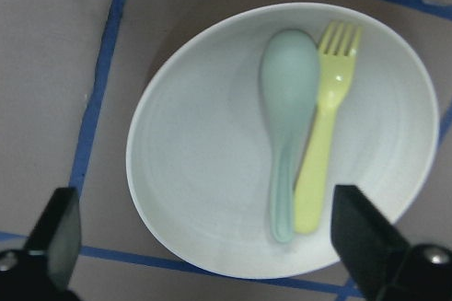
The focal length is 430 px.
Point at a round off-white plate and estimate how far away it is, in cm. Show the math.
Location: (198, 153)
Edge pixels: (150, 229), (410, 47)
Span in the image = √((410 - 150)² + (229 - 47)²) = 317 px
True span ≈ 19.3 cm
Distance = focal length · true span / span in the image = 430 · 19.3 / 317 = 26.2 cm
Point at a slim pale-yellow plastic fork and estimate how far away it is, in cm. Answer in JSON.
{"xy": [339, 42], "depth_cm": 25.4}
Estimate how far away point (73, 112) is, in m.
0.28
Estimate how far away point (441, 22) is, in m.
0.27
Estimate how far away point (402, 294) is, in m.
0.08
